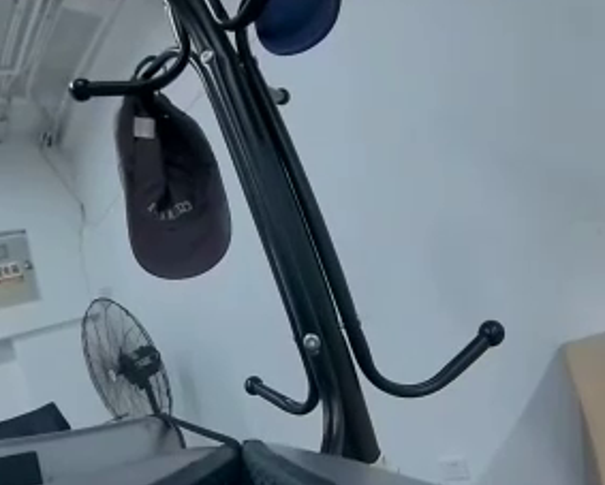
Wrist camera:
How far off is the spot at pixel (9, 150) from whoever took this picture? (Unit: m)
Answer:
Roughly 1.9 metres from the viewpoint.
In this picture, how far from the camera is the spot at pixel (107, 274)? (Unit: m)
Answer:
About 2.0 metres.
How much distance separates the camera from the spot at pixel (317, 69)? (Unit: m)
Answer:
About 1.1 metres from the camera.
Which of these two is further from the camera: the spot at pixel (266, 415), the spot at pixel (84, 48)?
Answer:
the spot at pixel (84, 48)
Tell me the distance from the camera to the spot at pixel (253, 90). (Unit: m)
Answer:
0.3 metres, roughly.
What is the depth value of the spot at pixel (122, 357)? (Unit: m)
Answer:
It's 1.4 metres away.
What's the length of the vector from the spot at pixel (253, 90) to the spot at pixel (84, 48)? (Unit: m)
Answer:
It comes to 2.4 metres.
